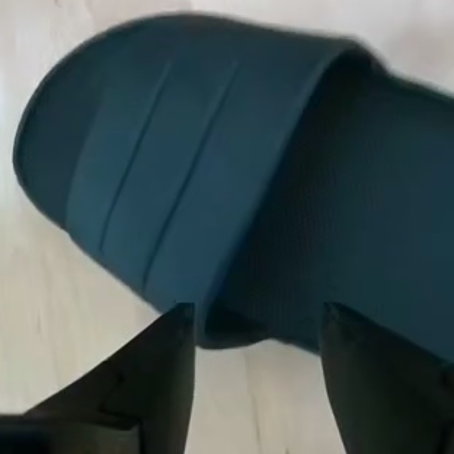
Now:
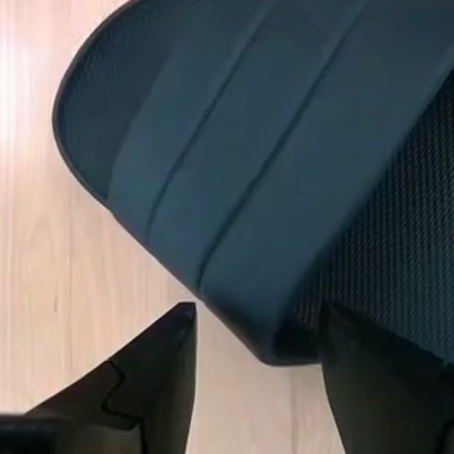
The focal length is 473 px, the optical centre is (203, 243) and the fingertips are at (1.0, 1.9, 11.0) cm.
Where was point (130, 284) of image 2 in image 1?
[99, 300]
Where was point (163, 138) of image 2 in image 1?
[105, 171]
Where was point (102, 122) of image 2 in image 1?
[55, 161]
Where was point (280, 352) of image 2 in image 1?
[215, 337]
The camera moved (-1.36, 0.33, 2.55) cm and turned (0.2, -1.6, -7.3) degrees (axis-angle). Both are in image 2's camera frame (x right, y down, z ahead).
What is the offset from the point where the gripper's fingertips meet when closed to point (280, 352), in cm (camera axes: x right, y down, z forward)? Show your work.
Match in image 1: (215, 337)
Lens distortion: small
Corrected for the turn = (215, 337) rotated by (-0.2, 1.6, 7.3) degrees = (216, 340)
Shift in x = 216 - 280 = -64 px
Pixels from centre = 216 - 203 = 13 px
Depth = (focal length * move right - pixels from centre * move ahead) / shift = (473 * (-1.36) - 13 * 2.55) / (-64) = (-643.28 - 33.15) / (-64) = -676.43 / (-64) = 10.6 cm
Right of the camera = (x - centre x) * depth / focal length = (280 - 203) * 10.6 / 473 = 1.7 cm
Down from the camera = (y - centre y) * depth / focal length = (352 - 243) * 10.6 / 473 = 2.4 cm
From the fingertips = (right, down, depth) - fingertips = (1.7, 2.4, 10.6) - (1.0, 1.9, 11.0) = (0.7, 0.5, -0.4) cm
Is that point where the fingertips would close? yes
